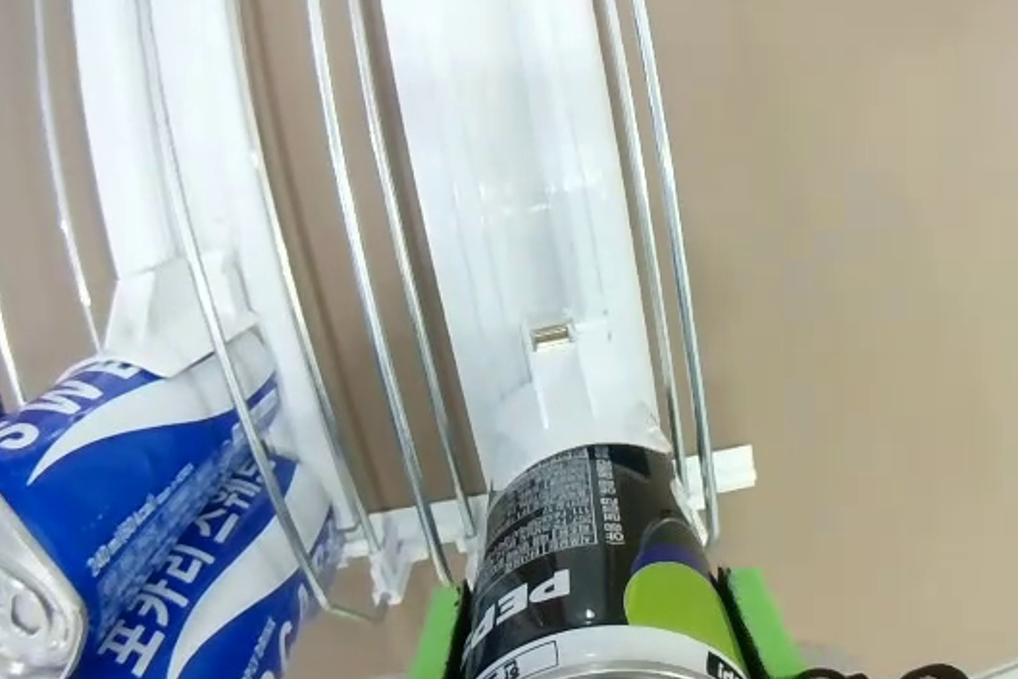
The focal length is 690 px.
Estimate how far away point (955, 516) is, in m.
0.277
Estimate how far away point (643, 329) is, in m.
0.231
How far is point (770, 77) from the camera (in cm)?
20.9
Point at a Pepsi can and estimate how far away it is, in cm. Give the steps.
Position in the image: (587, 535)
Edges: (460, 643), (751, 643)
Apparent span = 751 - 460 = 291 px
True span ≈ 5.4 cm
Distance = focal length * true span / apparent span = 690 * 5.4 / 291 = 12.8 cm
